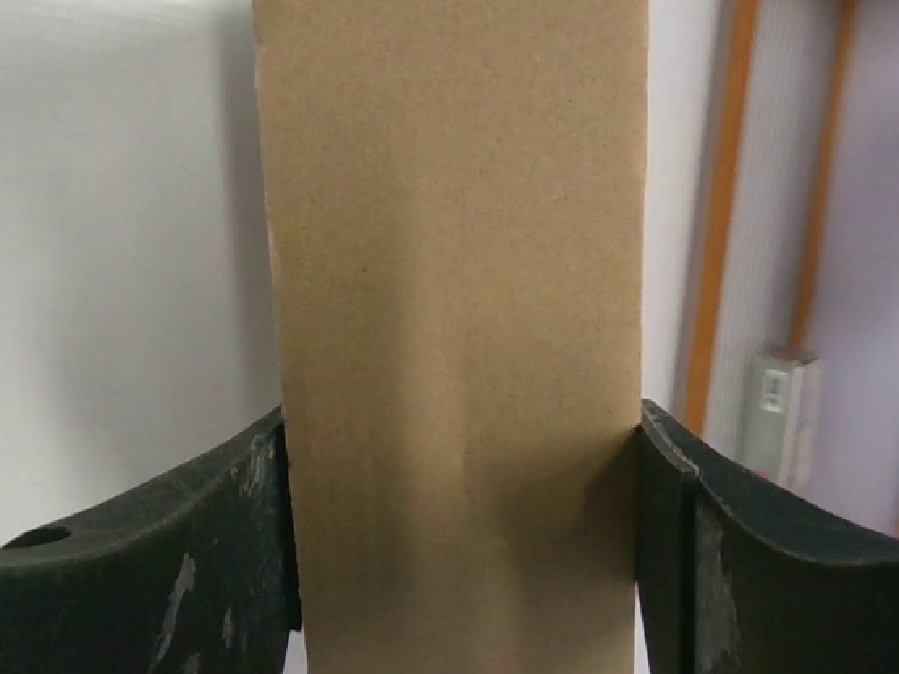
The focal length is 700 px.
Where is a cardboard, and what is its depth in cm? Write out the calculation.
Location: (451, 50)
Opposite edges: (278, 326), (639, 326)
Size in the image = 639 - 278 = 361 px
True size ≈ 5.5 cm
Distance = focal length * true size / size in the image = 700 * 5.5 / 361 = 10.7 cm
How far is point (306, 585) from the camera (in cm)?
11.0
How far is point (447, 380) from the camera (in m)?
0.107
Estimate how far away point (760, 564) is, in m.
0.068
